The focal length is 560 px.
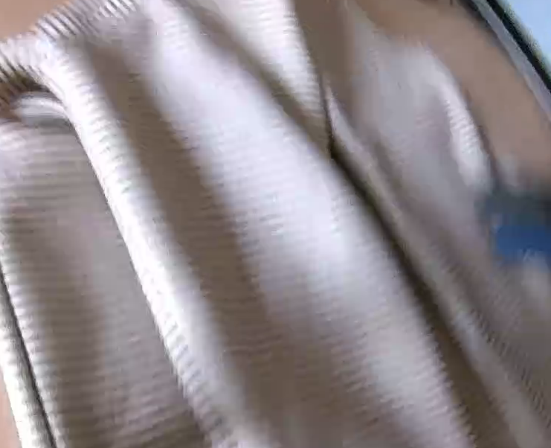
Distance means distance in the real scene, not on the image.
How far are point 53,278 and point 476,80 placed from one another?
39.8cm

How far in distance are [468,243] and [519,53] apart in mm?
312

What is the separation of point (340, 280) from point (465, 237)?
102 mm

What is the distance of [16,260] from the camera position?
0.540 feet

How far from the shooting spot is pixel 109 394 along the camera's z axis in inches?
6.08

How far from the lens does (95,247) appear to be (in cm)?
17.6

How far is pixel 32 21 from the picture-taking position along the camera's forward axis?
246 millimetres

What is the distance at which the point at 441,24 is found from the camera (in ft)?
1.58

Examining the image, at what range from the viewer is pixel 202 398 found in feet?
0.53

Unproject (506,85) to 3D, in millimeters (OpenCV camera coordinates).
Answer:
(209, -136, 480)

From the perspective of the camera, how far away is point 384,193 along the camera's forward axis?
0.25 metres

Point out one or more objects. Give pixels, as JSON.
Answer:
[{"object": "striped beige-and-dark garment", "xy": [252, 249]}]

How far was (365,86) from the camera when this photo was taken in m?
0.29

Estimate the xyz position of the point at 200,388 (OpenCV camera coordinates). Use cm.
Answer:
(-2.3, 4.9, 16.3)

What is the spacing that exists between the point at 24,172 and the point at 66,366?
0.07 meters
